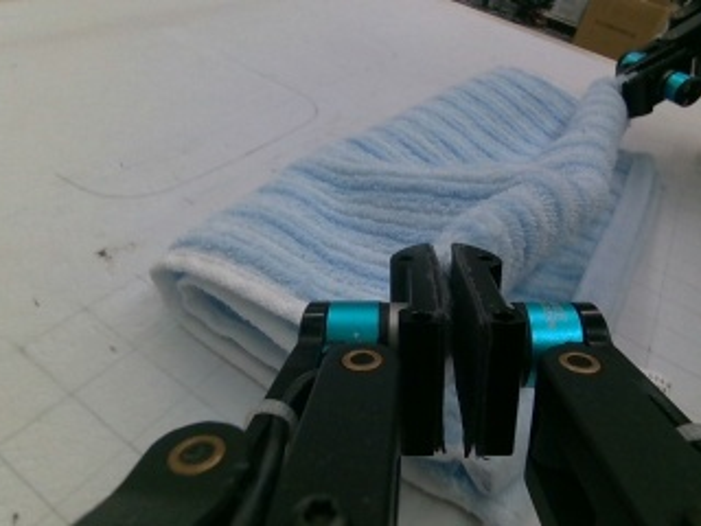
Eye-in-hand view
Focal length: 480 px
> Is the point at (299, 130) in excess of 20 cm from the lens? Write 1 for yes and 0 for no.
1
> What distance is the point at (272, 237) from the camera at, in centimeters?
Seen from the camera, the point at (272, 237) lies at a depth of 16.8 cm.
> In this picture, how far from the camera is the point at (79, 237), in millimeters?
From where the picture was taken, the point at (79, 237) is about 180 mm away.
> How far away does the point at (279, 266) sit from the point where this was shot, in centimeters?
The distance from the camera to the point at (279, 266) is 14.5 cm.
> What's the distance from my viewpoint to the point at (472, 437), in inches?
The distance from the camera to the point at (472, 437) is 3.1 in.
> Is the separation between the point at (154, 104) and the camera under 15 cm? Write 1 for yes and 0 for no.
0
